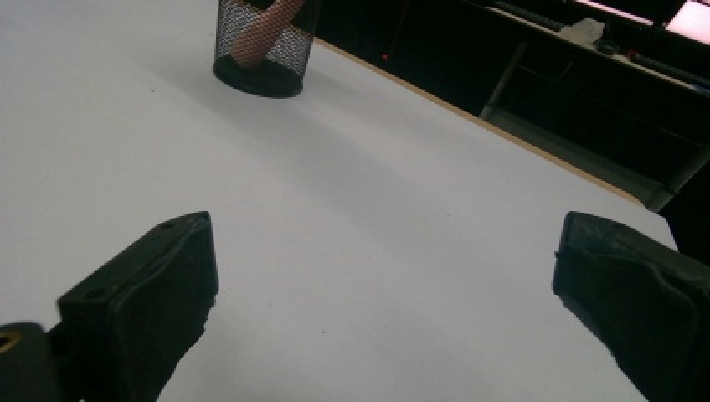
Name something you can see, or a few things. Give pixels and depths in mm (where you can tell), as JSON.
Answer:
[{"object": "tabletop", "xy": [352, 208], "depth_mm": 225}, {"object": "black mesh cup", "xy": [262, 49]}]

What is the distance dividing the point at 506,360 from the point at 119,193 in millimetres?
202

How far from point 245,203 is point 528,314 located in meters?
0.167

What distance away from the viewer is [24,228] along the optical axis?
5.79 inches

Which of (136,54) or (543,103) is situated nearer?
(136,54)

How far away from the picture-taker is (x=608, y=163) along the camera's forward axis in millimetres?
1504

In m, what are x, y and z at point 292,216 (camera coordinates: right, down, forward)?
(-0.034, 0.008, 0.202)

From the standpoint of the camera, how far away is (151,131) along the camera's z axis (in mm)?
225

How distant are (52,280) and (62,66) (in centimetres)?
19.8

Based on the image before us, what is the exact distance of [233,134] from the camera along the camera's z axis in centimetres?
25.0

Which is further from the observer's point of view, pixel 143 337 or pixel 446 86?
pixel 446 86

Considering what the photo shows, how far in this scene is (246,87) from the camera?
310mm

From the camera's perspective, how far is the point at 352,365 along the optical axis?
0.471 feet

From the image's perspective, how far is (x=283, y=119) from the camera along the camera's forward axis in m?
0.291

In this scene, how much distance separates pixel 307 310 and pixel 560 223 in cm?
23.8

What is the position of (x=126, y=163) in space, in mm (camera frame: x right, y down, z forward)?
(-123, -21, 195)

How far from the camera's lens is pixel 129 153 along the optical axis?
20.3 cm

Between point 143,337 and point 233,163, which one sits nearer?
point 143,337
